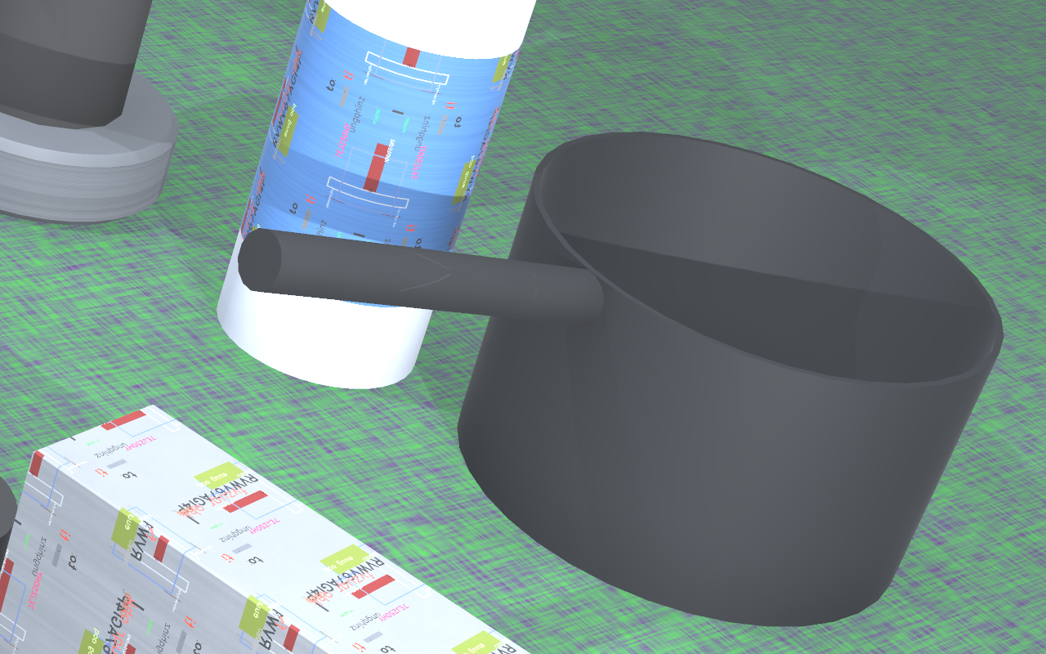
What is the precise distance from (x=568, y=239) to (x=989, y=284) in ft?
1.153

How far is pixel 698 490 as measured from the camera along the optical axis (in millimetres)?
1120

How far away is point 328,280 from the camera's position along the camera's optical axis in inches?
39.57

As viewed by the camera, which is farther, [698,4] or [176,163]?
[698,4]

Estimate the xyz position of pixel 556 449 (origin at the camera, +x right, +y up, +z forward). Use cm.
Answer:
(1.3, -4.8, 114.2)

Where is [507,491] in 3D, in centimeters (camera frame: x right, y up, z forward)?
(-0.6, -6.5, 116.6)

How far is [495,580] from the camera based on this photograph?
112.4cm

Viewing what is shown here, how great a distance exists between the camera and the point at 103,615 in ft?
3.043

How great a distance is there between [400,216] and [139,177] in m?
0.153

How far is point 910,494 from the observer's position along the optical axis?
115.7 centimetres

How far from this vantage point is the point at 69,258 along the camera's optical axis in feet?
4.079

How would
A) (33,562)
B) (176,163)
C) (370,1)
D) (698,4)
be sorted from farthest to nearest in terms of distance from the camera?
(698,4) → (176,163) → (370,1) → (33,562)

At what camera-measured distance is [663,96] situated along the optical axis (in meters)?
1.613

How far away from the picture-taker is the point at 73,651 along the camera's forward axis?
3.079 feet

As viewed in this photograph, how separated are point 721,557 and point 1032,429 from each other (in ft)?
1.000

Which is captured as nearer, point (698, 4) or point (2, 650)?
point (2, 650)

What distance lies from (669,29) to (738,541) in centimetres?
63.3

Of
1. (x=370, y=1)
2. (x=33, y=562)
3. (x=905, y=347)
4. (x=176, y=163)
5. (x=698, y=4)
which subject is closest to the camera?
(x=33, y=562)

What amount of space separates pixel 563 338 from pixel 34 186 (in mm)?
262

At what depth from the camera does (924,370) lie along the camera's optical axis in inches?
49.00

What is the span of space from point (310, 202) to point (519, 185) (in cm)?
28.2

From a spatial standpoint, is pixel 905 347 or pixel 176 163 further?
pixel 176 163

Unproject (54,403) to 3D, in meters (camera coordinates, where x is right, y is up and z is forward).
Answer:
(-0.182, -0.030, 1.138)
